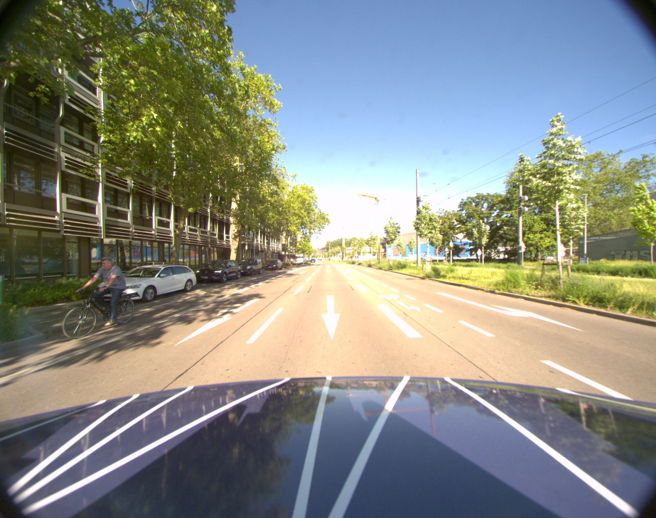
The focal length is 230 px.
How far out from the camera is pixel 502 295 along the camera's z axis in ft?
26.9

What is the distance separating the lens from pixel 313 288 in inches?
506

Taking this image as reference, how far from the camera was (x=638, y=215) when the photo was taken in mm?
23849

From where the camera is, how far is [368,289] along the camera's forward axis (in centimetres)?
1164

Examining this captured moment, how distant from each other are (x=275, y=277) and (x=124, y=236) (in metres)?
12.1

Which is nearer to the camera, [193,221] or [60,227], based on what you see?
[60,227]

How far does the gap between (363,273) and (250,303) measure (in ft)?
50.8

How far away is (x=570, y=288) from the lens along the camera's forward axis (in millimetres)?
7462

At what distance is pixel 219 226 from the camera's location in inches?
1509

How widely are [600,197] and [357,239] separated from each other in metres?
44.2

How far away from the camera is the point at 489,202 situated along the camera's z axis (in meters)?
51.6

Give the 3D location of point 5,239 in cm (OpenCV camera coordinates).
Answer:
(-2058, -142, 1464)

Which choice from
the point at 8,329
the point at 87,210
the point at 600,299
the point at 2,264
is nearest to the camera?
the point at 8,329

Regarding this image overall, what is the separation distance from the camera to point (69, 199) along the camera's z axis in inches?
557

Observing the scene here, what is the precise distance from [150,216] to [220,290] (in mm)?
15262

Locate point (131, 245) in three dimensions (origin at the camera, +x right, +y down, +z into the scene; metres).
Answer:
(-17.20, -1.41, 20.01)

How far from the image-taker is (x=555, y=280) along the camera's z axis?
8.01 metres

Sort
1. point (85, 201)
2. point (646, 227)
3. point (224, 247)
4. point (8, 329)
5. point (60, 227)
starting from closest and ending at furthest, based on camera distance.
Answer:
point (8, 329) → point (60, 227) → point (85, 201) → point (646, 227) → point (224, 247)

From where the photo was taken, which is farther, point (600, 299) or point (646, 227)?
point (646, 227)

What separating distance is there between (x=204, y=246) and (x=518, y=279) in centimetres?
3526

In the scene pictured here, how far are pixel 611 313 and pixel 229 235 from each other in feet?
131

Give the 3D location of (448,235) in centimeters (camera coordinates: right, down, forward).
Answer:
(2952, -650, 5682)
